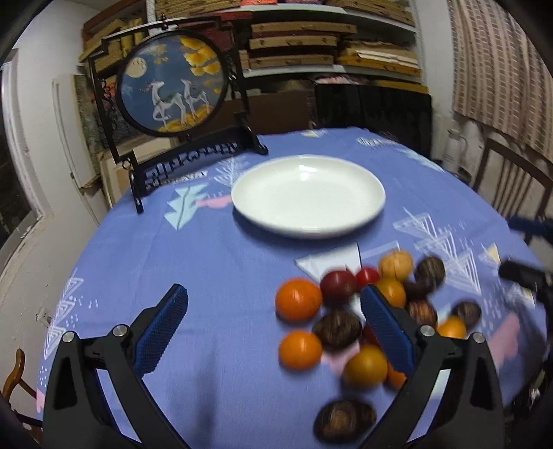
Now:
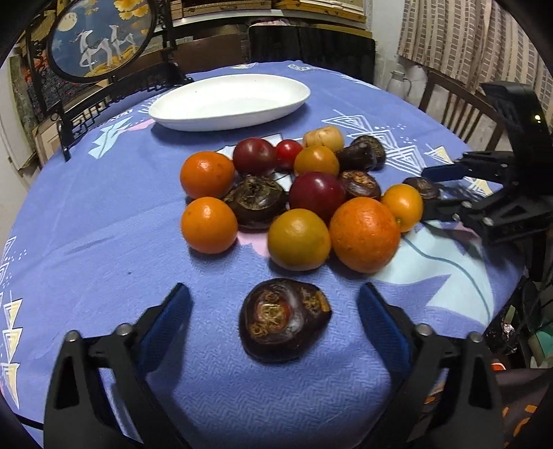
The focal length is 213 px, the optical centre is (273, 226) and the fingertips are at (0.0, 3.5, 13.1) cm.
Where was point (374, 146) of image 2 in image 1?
[437, 270]
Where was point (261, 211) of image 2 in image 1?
[341, 343]
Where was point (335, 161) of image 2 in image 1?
[404, 297]
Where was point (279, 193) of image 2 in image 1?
[357, 330]
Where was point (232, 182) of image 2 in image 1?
[319, 311]
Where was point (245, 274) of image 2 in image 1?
[322, 387]
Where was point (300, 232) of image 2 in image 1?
[369, 367]
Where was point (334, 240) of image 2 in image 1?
[390, 371]
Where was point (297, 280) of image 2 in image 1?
[360, 401]
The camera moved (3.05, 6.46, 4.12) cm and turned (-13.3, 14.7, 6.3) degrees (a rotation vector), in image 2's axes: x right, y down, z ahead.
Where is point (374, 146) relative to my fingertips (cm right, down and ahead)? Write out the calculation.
In image 1: (437, 270)
Lens distortion: too large to triangulate
Depth ≈ 19.1 cm
Right of the camera ≈ 10.4 cm
Down from the camera ≈ -8.3 cm
From the fingertips = (right, down, depth) - fingertips = (10.4, -8.3, 19.1) - (0.0, 3.5, 13.1) = (10.4, -11.8, 6.0) cm
Between the fingers? no
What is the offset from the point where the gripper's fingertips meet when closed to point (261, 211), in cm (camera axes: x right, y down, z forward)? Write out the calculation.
In image 1: (341, 343)
Lens distortion: too large to triangulate
Depth ≈ 14.0 cm
Right of the camera = (x - centre x) × depth / focal length = (261 - 273) × 14.0 / 213 = -0.8 cm
Down from the camera = (y - centre y) × depth / focal length = (211 - 226) × 14.0 / 213 = -1.0 cm
From the fingertips = (right, down, depth) - fingertips = (-0.8, -1.0, 14.0) - (0.0, 3.5, 13.1) = (-0.8, -4.5, 0.9) cm
Between the fingers? no
